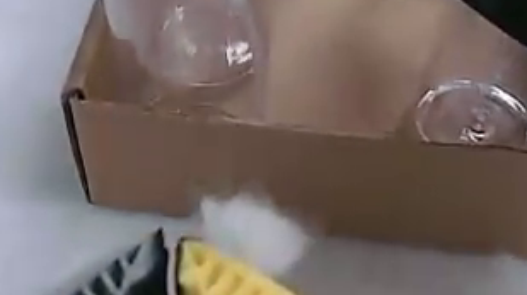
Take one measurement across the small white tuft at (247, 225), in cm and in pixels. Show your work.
Real size: about 3.2 cm
Edges: (202, 202), (302, 254)
Size in pixels = sqrt((302 - 202)^2 + (254 - 202)^2) = 113 px
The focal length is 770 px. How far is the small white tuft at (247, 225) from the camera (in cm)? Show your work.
Distance from the camera = focal length * real size / size in pixels = 770 * 3.2 / 113 = 21.8 cm
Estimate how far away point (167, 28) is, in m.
0.19
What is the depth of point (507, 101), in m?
0.25
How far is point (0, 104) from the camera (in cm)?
25.7
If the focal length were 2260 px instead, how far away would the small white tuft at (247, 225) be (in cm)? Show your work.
Distance from the camera = focal length * real size / size in pixels = 2260 * 3.2 / 113 = 64.0 cm
